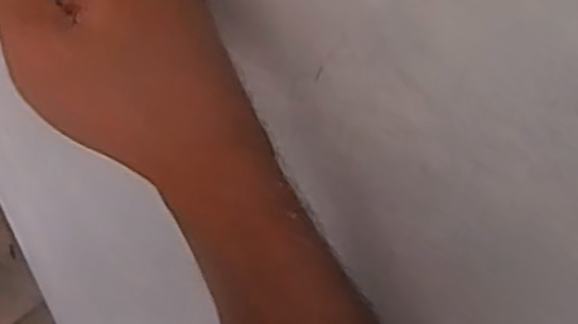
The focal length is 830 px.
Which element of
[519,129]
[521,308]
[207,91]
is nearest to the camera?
[519,129]

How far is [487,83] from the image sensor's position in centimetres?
25.5

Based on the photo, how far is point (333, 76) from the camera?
305 millimetres

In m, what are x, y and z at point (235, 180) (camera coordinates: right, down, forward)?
(-0.019, 0.007, 0.296)

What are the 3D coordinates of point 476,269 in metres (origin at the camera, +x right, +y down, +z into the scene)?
(0.072, 0.041, 0.326)

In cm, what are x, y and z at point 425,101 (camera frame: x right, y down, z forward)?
(4.5, -2.0, 27.8)

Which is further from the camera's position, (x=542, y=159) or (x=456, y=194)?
(x=456, y=194)

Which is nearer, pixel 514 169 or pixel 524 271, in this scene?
pixel 514 169

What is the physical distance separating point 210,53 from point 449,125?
85mm

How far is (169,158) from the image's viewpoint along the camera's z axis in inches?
11.32

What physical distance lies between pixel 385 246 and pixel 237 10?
0.117 m

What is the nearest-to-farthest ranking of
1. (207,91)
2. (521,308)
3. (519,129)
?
(519,129), (207,91), (521,308)

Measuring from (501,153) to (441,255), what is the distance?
0.076 m

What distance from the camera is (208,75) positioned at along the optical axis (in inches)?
11.24

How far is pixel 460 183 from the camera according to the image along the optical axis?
0.294 m

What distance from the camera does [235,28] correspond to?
330 millimetres

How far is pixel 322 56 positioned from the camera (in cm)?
30.3

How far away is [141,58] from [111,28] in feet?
0.047

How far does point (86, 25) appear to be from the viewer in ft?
0.877

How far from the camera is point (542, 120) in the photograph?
0.248 metres

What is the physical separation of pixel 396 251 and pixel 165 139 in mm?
119

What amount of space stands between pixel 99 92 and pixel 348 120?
97 millimetres

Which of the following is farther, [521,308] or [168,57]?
[521,308]
